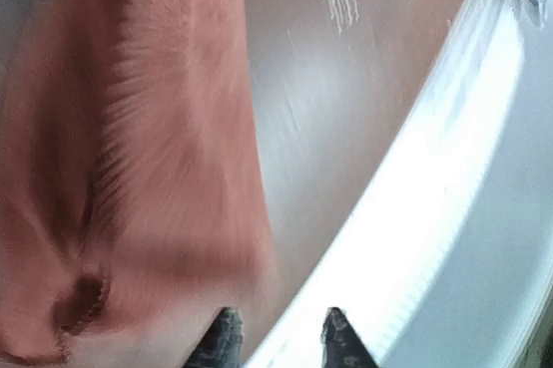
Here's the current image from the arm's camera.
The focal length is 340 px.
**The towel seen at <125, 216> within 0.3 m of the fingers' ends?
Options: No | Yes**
Yes

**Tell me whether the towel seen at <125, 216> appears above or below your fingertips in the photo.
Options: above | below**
above

